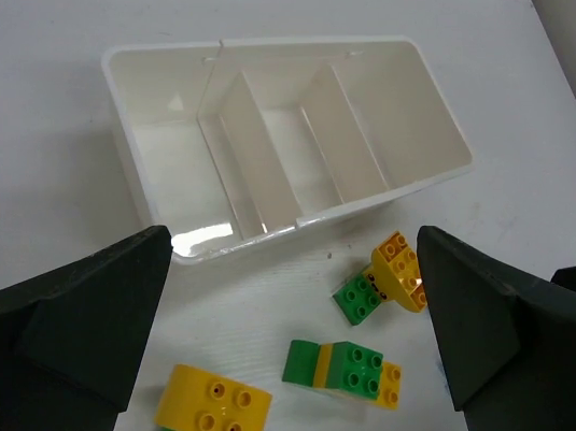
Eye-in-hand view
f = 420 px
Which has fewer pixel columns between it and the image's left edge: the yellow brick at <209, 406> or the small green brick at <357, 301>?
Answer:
the yellow brick
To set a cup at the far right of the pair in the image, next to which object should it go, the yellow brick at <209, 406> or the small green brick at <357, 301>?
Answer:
the small green brick
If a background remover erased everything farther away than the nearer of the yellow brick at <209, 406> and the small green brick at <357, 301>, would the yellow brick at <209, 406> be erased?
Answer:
no
